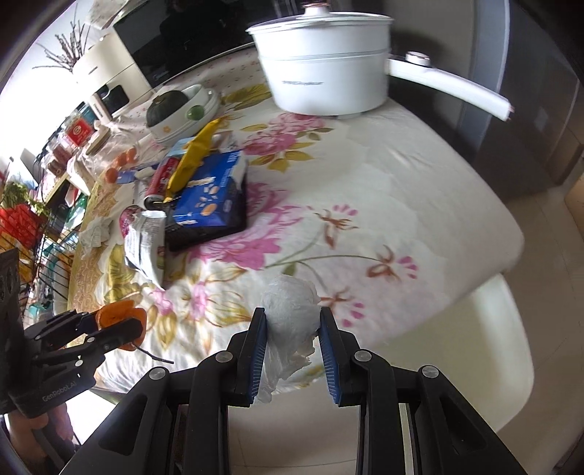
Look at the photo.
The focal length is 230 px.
Input: Find the depth of the crumpled white tissue seen at (290, 310). (in centimetres) No need to be exact.
Output: approx. 12 centimetres
Input: Tell me the distance between the surface at (360, 262) and the crumpled white tissue seen at (290, 310). (in centimetres) No need to be exact.
Output: approx. 11 centimetres
Input: Checking: how far is the surface at (241, 321) from my camera right now? (in centimetres) No need to be exact.
Output: approx. 21 centimetres
Input: Can you see whether the surface at (124, 131) or the surface at (149, 187) is farther from the camera?
Output: the surface at (124, 131)
Input: distance camera the surface at (398, 184)
(in centimetres) No need to be exact.
Output: approx. 24 centimetres
Input: Can you estimate how far the surface at (124, 131) is from the surface at (308, 189)? (in centimetres) No need to be exact.
Output: approx. 60 centimetres
Input: Which one is farther, camera-wise: the surface at (360, 262) or the surface at (308, 189)?
Output: the surface at (308, 189)
